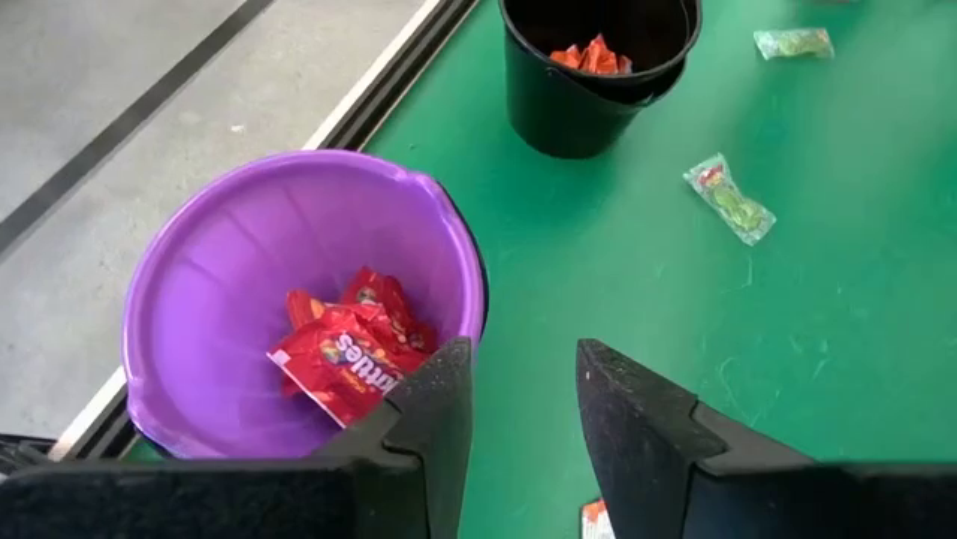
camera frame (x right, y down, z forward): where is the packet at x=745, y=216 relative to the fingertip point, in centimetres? 21.4, -6.9, 30.2
